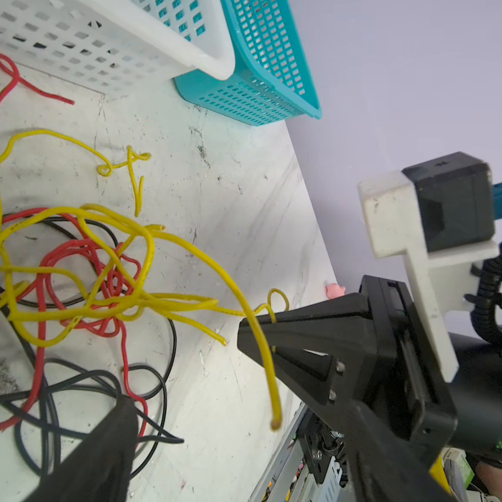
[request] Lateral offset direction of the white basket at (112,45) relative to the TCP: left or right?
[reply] Horizontally, the white basket at (112,45) is offset from the gripper to the left.
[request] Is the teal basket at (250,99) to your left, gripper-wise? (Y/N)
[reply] N
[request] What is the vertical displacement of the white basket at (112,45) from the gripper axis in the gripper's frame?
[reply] According to the wrist camera, the white basket at (112,45) sits relative to the claw's center line at 116 millimetres up.
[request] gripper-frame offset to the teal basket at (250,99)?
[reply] The TCP reaches the teal basket at (250,99) after a tool-frame translation of 13 millimetres right, 87 millimetres up and 343 millimetres forward.
